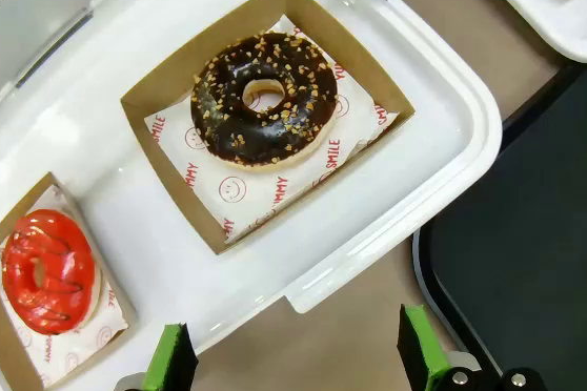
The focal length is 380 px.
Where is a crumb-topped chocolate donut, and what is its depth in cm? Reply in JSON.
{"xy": [268, 61], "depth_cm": 22.7}
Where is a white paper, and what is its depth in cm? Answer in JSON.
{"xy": [241, 198], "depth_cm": 24.5}
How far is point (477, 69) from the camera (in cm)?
24.1
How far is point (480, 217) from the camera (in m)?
0.228
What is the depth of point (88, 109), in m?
0.283
